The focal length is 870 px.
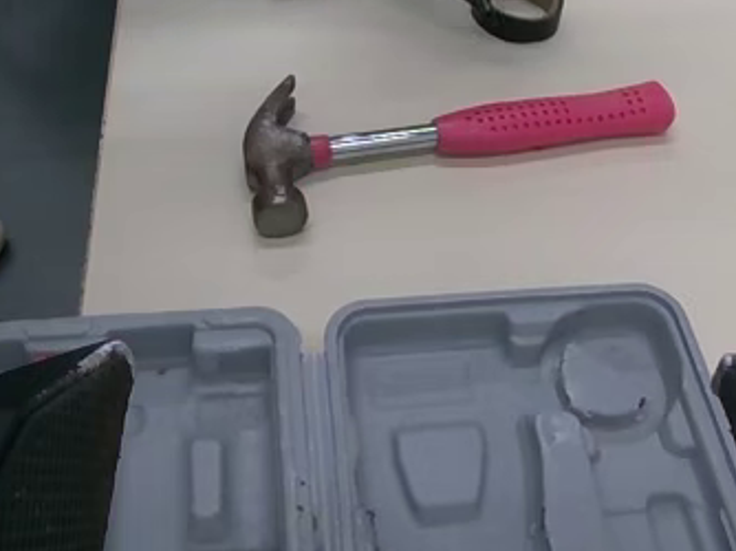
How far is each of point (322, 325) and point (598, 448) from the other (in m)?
0.102

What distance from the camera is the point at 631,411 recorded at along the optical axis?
27.1cm

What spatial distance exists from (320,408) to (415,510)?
0.041m

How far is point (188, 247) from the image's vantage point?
32.5 cm

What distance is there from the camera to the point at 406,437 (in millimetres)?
267

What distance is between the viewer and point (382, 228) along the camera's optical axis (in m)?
0.331

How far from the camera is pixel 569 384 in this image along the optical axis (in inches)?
10.87

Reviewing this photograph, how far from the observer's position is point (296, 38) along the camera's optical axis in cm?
40.1

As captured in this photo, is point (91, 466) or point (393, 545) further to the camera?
point (393, 545)

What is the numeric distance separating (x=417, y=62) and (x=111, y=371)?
1.047 feet

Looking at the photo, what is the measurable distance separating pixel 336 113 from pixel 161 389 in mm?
149

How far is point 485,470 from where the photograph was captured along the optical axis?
10.30 inches

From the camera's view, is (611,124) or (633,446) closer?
(633,446)

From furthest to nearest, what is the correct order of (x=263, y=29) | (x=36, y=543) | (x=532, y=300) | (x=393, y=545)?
(x=263, y=29), (x=532, y=300), (x=393, y=545), (x=36, y=543)

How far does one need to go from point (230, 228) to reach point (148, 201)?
0.036 m

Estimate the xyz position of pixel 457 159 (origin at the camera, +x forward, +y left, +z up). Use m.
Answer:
(0.354, -0.036, 0.047)

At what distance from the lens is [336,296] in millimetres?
311

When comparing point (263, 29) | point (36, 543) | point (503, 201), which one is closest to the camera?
point (36, 543)

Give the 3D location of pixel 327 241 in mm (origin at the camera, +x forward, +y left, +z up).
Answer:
(327, 16, 12)

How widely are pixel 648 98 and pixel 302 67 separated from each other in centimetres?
14.9

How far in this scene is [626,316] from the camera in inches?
11.32

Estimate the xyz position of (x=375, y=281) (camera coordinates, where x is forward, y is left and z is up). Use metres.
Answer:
(0.316, -0.002, -0.002)

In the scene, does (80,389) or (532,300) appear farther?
(532,300)
